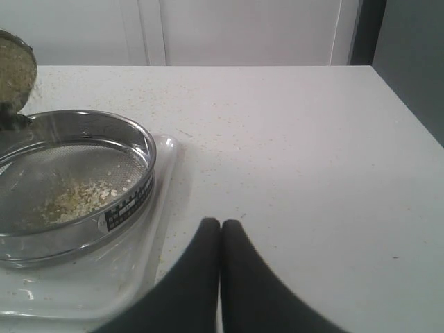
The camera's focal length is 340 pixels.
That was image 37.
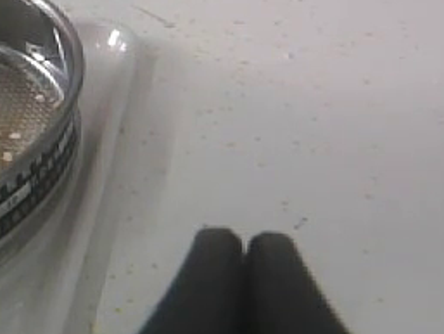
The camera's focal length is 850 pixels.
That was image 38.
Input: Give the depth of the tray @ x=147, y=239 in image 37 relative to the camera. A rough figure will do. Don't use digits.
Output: Three hundred forty millimetres.
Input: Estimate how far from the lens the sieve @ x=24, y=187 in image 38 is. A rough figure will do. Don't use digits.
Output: Three hundred forty-six millimetres.
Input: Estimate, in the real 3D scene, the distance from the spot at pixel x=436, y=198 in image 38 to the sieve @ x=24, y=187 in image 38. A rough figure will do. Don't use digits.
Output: One hundred seventy-seven millimetres.
